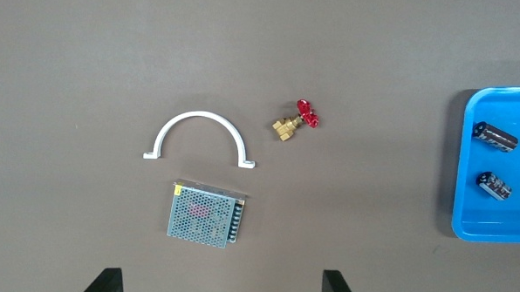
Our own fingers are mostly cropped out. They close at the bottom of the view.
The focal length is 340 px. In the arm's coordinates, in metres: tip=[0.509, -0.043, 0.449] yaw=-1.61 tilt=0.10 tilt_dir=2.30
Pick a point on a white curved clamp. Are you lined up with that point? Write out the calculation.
White curved clamp: pixel (242, 152)
Where the gripper would land: (255, 155)
Offset right in the image: about -0.023 m
Offset up in the image: about 0.008 m
Image right, in the arm's axes = (cos(yaw), sin(yaw)) = (cos(-1.61), sin(-1.61)) = (-0.039, -0.999)
Image up, in the arm's axes = (-sin(yaw), cos(yaw)) = (0.999, -0.039)
Move = offset right * image right + offset up * image up = -0.023 * (-0.039, -0.999) + 0.008 * (0.999, -0.039) = (0.009, 0.023) m
Goal = tip + move = (0.509, -0.043) + (0.009, 0.023) = (0.518, -0.020) m
Length of the move = sqrt(0.009^2 + 0.023^2) = 0.025 m
Lined up (within 0.02 m)? 0.025 >= 0.02, so no
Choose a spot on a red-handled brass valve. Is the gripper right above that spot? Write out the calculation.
Red-handled brass valve: pixel (284, 126)
Where the gripper would land: (255, 155)
Offset right in the image: about 0.050 m
Offset up in the image: about 0.053 m
Image right, in the arm's axes = (cos(yaw), sin(yaw)) = (cos(-1.61), sin(-1.61)) = (-0.039, -0.999)
Image up, in the arm's axes = (-sin(yaw), cos(yaw)) = (0.999, -0.039)
Move = offset right * image right + offset up * image up = 0.050 * (-0.039, -0.999) + 0.053 * (0.999, -0.039) = (0.051, -0.052) m
Goal = tip + move = (0.509, -0.043) + (0.051, -0.052) = (0.560, -0.095) m
Length of the move = sqrt(0.051^2 + (-0.052)^2) = 0.073 m
Lined up (within 0.02 m)? 0.073 >= 0.02, so no
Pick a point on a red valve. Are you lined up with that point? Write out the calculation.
Red valve: pixel (309, 117)
Where the gripper would land: (255, 155)
Offset right in the image: about 0.089 m
Offset up in the image: about 0.070 m
Image right, in the arm's axes = (cos(yaw), sin(yaw)) = (cos(-1.61), sin(-1.61)) = (-0.039, -0.999)
Image up, in the arm's axes = (-sin(yaw), cos(yaw)) = (0.999, -0.039)
Move = offset right * image right + offset up * image up = 0.089 * (-0.039, -0.999) + 0.070 * (0.999, -0.039) = (0.066, -0.092) m
Goal = tip + move = (0.509, -0.043) + (0.066, -0.092) = (0.575, -0.135) m
Length of the move = sqrt(0.066^2 + (-0.092)^2) = 0.113 m
Lined up (within 0.02 m)? 0.113 >= 0.02, so no
